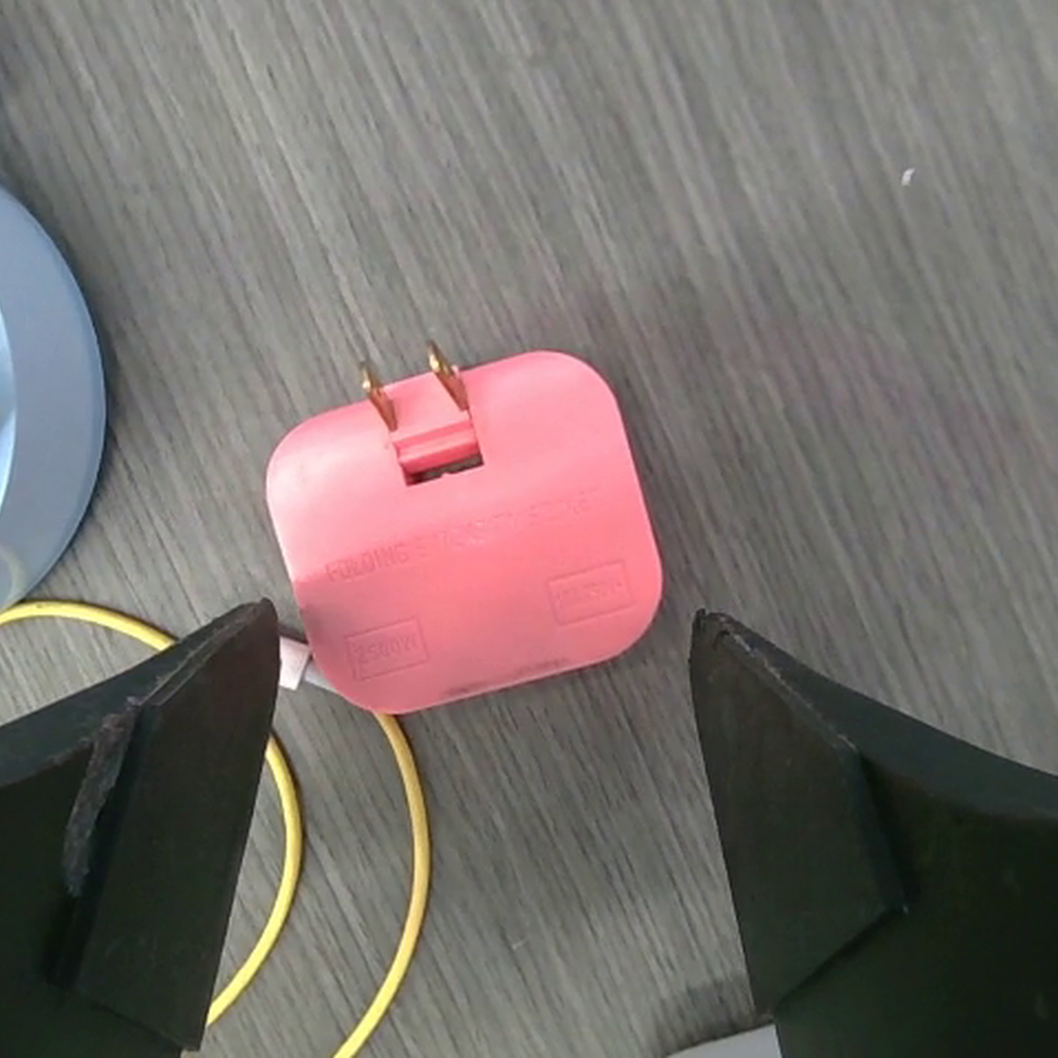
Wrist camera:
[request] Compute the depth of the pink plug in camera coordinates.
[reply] 14.9 cm
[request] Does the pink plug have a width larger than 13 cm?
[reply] no
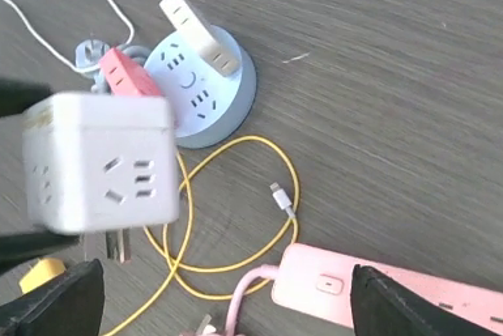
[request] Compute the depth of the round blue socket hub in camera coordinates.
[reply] 41.6 cm
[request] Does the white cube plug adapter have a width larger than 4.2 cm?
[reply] yes
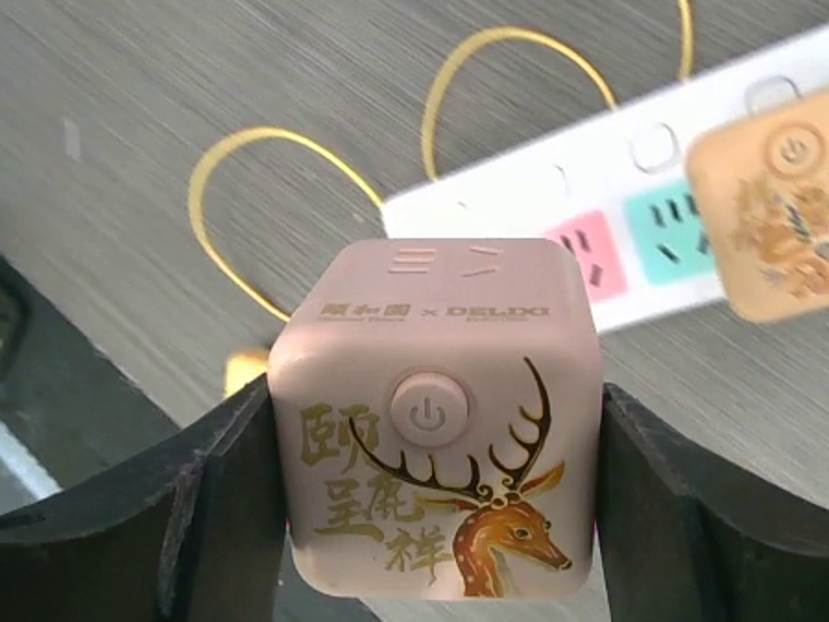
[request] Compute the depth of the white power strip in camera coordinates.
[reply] 26.9 cm
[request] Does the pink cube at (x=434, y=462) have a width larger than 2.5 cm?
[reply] yes
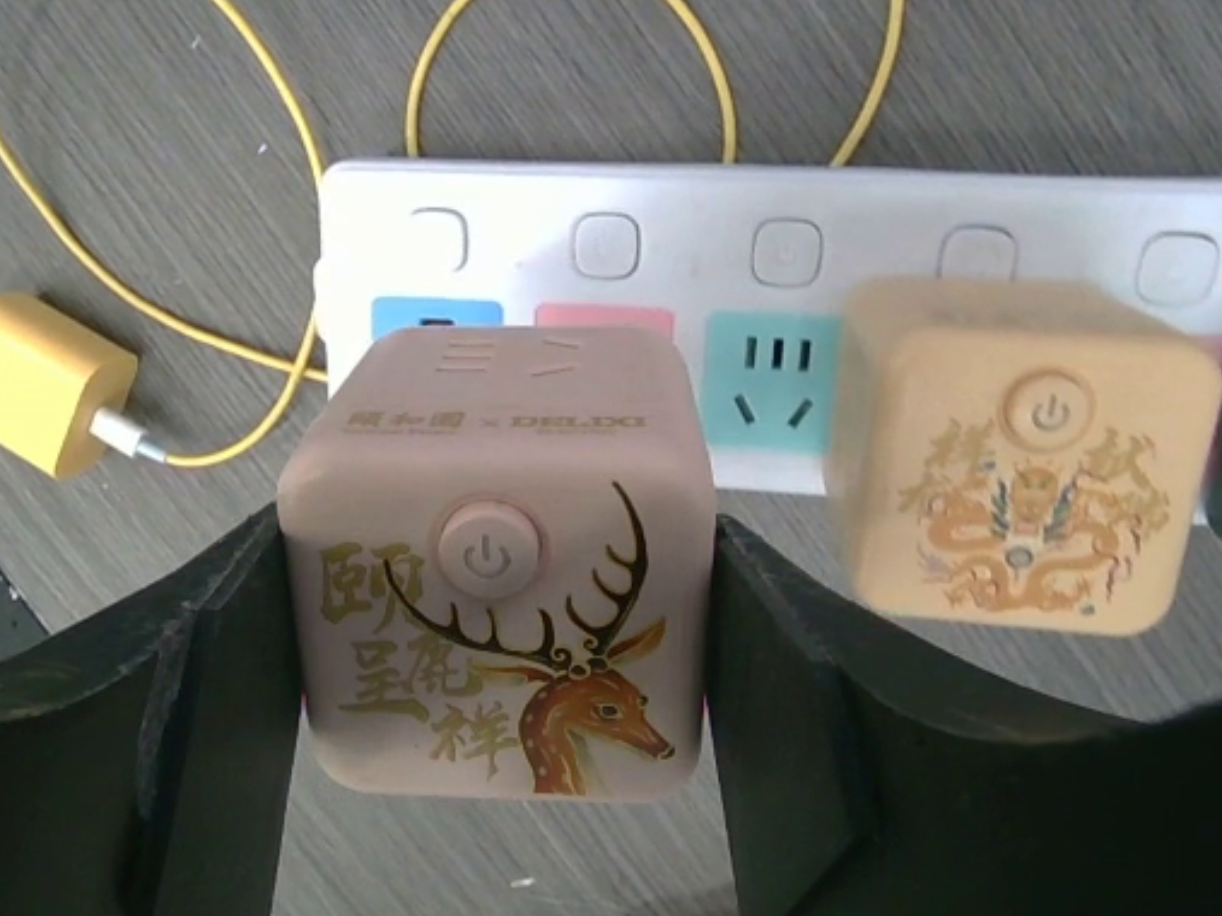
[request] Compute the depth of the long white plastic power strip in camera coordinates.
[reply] 22.4 cm
